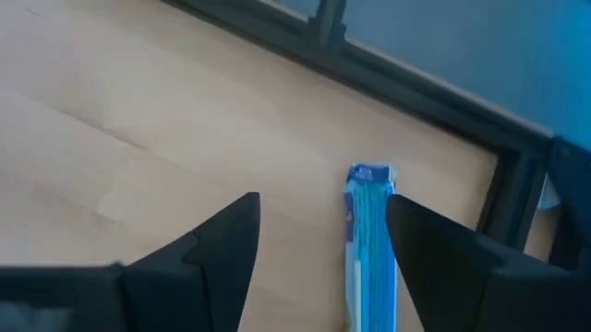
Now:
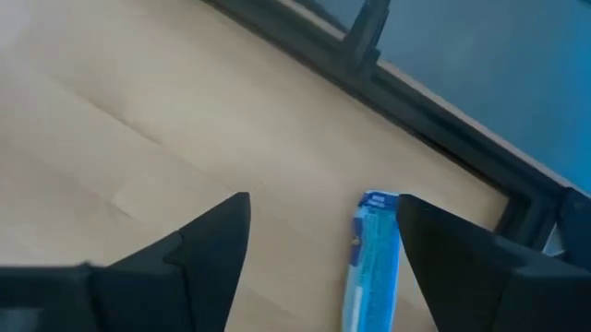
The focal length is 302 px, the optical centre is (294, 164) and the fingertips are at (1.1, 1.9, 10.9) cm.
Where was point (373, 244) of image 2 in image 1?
[365, 217]
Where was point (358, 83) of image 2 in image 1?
[329, 61]
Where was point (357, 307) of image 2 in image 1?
[359, 284]
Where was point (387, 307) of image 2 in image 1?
[389, 280]
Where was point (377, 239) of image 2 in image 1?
[369, 211]
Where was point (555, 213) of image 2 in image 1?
[544, 162]
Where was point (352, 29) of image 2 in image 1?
[317, 10]
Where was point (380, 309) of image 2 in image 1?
[382, 283]
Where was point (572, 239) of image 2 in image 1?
[567, 188]
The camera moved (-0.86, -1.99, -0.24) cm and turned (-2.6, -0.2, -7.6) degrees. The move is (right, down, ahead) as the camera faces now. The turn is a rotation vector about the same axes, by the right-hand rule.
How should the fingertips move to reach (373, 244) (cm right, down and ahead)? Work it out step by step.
Match in image 1: (365, 217)
Lens distortion: small
Without the rotation = (365, 217) rotated by (2.6, 0.2, 7.6) degrees = (359, 212)
Shift in y = 212 - 244 = -32 px
Pixels from centre = 212 - 164 = 48 px
Depth = (focal length * move down - pixels from centre * move ahead) / shift = (302 * (-1.99) - 48 * (-0.24)) / (-32) = (-600.98 - (-11.52)) / (-32) = -589.46 / (-32) = 18.4 cm
Right of the camera = (x - centre x) * depth / focal length = (373 - 294) * 18.4 / 302 = 4.8 cm
Down from the camera = (y - centre y) * depth / focal length = (244 - 164) * 18.4 / 302 = 4.9 cm
From the fingertips = (right, down, depth) - fingertips = (4.8, 4.9, 18.4) - (1.1, 1.9, 10.9) = (3.7, 3.0, 7.5) cm
Is that point where the fingertips would close? no
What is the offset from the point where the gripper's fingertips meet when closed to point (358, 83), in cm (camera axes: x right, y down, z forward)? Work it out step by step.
Match in image 1: (329, 61)
Lens distortion: small
Without the rotation = (329, 61) rotated by (2.6, 0.2, 7.6) degrees = (345, 51)
Shift in y = 51 - 83 = -32 px
Pixels from centre = 51 - 164 = -113 px
Depth = (focal length * move down - pixels from centre * move ahead) / shift = (302 * (-1.99) - (-113) * (-0.24)) / (-32) = (-600.98 - 27.12) / (-32) = -628.1 / (-32) = 19.6 cm
Right of the camera = (x - centre x) * depth / focal length = (358 - 294) * 19.6 / 302 = 4.2 cm
Down from the camera = (y - centre y) * depth / focal length = (83 - 164) * 19.6 / 302 = -5.3 cm
From the fingertips = (right, down, depth) - fingertips = (4.2, -5.3, 19.6) - (1.1, 1.9, 10.9) = (3.1, -7.2, 8.7) cm
Is that point where the fingertips would close? no
